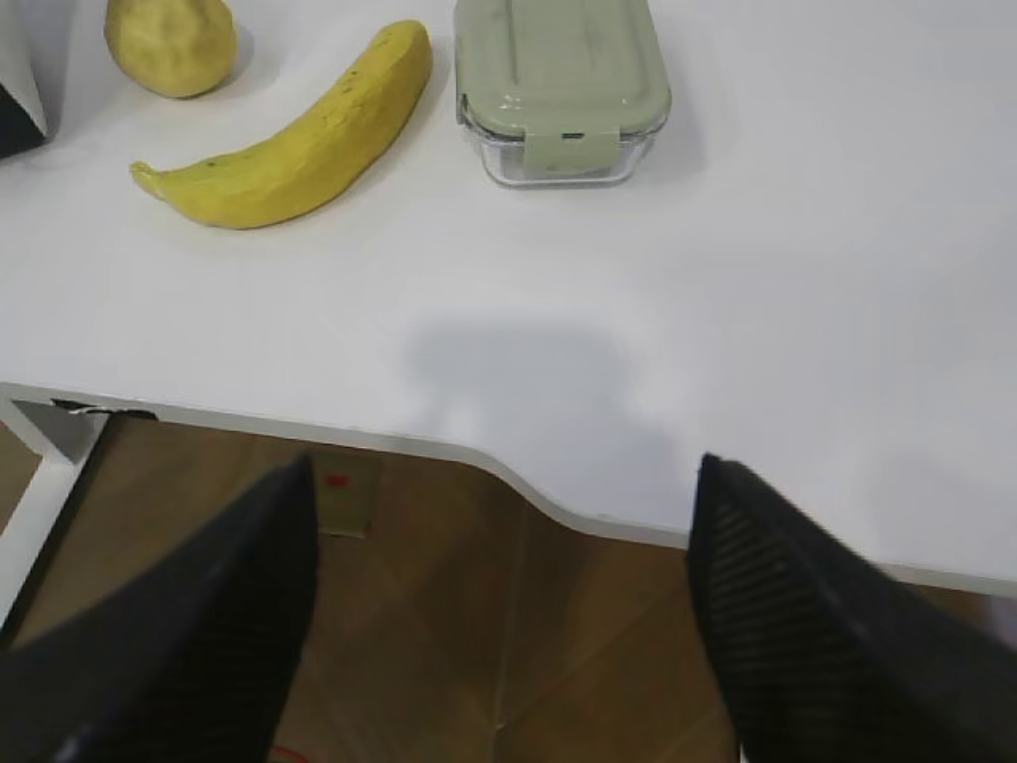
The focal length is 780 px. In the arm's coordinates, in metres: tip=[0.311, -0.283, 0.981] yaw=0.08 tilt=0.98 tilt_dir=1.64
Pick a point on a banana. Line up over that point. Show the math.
Banana: at (294, 139)
Spot straight below the gripper: (483, 698)
Gap right in the picture ≈ -0.096 m
Gap up in the picture ≈ 0.256 m
Picture right, in the arm's axes = (cos(yaw), sin(yaw)) = (cos(0.08), sin(0.08)) = (0.997, 0.080)
Picture up, in the arm's axes = (-sin(yaw), cos(yaw)) = (-0.080, 0.997)
Move = gap right × picture right + gap up × picture up = -0.096 × (0.997, 0.080) + 0.256 × (-0.080, 0.997) = (-0.116, 0.248) m
Target = tip + move = (0.311, -0.283) + (-0.116, 0.248) = (0.195, -0.035) m
Distance to move = √((-0.116)² + 0.248²) = 0.274 m
Lined up to begin with (within 0.02 m)? 0.274 ≥ 0.02, so no
